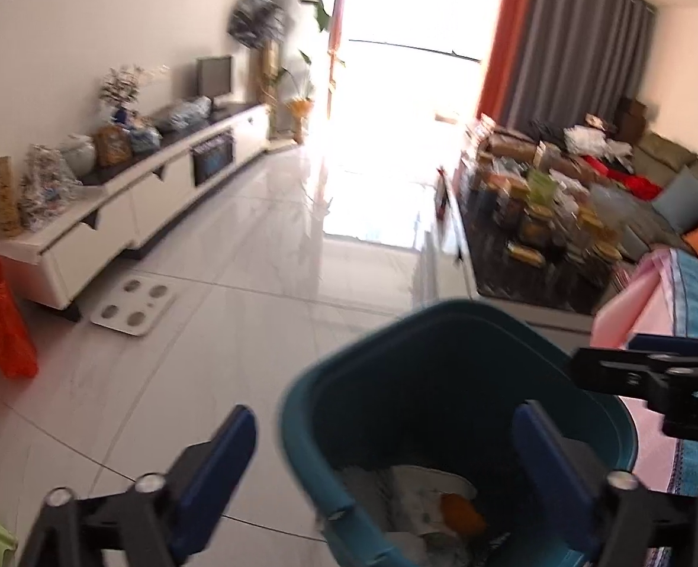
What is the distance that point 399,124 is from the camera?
3.607 metres

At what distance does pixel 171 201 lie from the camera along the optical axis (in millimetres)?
1643

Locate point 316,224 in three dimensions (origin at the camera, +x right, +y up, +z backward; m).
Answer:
(-0.170, 0.304, -1.862)

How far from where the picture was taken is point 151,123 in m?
1.638

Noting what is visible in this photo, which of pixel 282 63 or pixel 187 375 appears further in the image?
pixel 282 63

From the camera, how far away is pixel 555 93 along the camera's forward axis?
2834 millimetres

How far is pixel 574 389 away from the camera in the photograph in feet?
0.700

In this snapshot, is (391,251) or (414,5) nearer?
(391,251)

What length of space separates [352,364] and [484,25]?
4.082 meters

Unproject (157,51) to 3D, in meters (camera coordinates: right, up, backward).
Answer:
(-1.136, 1.350, -1.567)

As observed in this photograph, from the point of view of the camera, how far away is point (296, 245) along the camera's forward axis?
1.673 m

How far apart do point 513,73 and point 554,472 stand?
12.516 feet

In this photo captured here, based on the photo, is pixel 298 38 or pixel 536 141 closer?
pixel 536 141

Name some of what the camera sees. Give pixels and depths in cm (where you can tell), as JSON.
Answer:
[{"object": "orange peel", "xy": [462, 515], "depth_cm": 26.6}, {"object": "teal bin", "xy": [376, 400]}]

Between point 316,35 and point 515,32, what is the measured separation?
185.1 centimetres

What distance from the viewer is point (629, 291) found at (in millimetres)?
427

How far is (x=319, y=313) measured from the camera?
4.247 feet

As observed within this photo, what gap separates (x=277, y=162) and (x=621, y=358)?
281.5 cm
